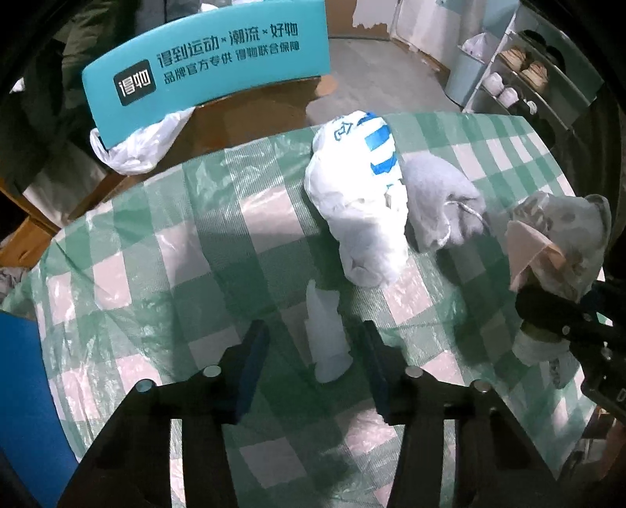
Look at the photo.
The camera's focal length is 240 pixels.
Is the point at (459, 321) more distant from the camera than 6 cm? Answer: yes
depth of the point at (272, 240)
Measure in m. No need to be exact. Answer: 0.14 m
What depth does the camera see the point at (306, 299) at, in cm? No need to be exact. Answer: 13 cm
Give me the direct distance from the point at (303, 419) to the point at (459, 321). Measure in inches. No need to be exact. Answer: 5 in
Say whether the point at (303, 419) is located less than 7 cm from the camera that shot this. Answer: no
